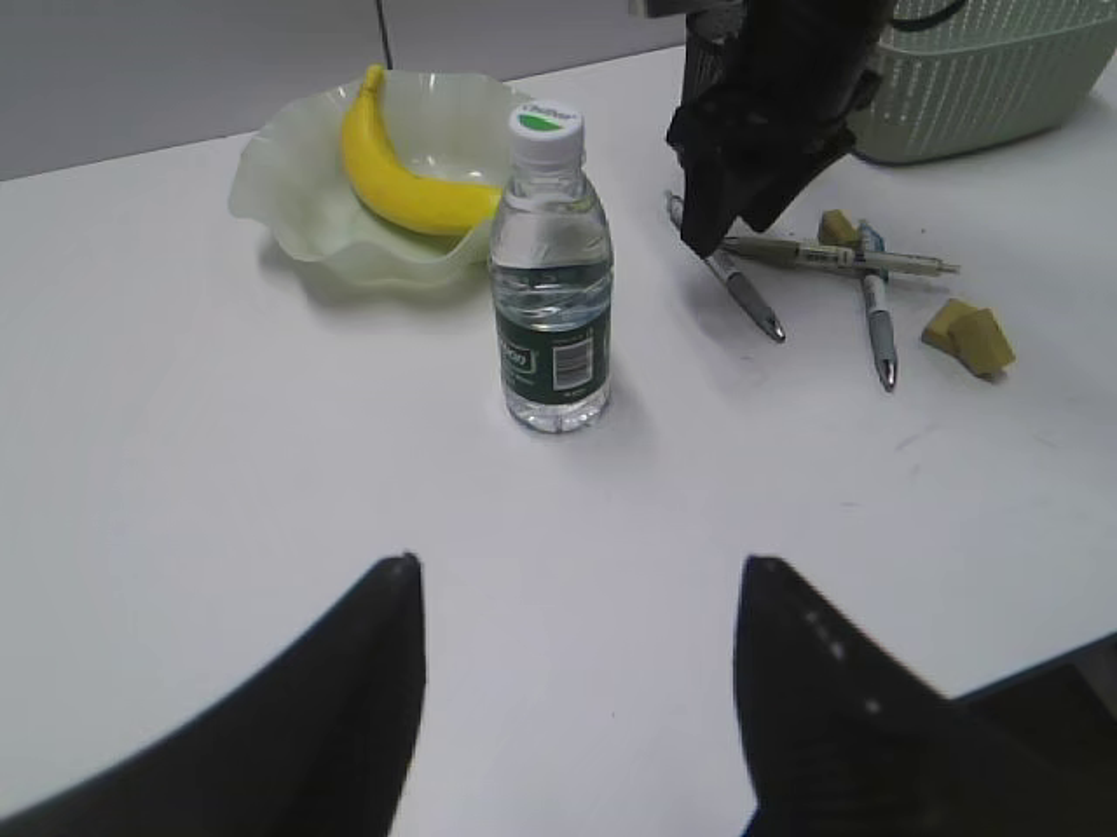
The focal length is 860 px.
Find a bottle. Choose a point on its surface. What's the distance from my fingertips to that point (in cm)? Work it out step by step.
Where the fingertips would meet: pixel (578, 640), depth: about 12.0 cm
Bottle: pixel (548, 244), depth: about 36.9 cm
Ahead = object depth - fingertip depth = 36.9 - 12.0 = 24.9 cm
Right of the fingertips: about -0.7 cm
Down from the fingertips: about -9.6 cm
Straight-line distance = sqrt(ahead^2 + right^2 + down^2) = sqrt(24.9^2 + (-0.7)^2 + (-9.6)^2) = 26.7 cm
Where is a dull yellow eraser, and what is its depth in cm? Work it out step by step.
Location: (983, 347)
Edge pixels: (964, 314), (995, 372)
Size in pixels = sqrt((995 - 964)^2 + (372 - 314)^2) = 66 px
Real size: about 3.5 cm
Distance from the camera = focal length * real size / size in pixels = 860 * 3.5 / 66 = 45.6 cm
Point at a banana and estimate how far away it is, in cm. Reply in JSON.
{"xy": [424, 204], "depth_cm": 53.8}
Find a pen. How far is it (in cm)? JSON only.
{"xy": [742, 292], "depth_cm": 51.1}
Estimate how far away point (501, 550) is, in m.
0.40
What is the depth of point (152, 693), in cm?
36.2
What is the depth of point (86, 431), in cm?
46.4
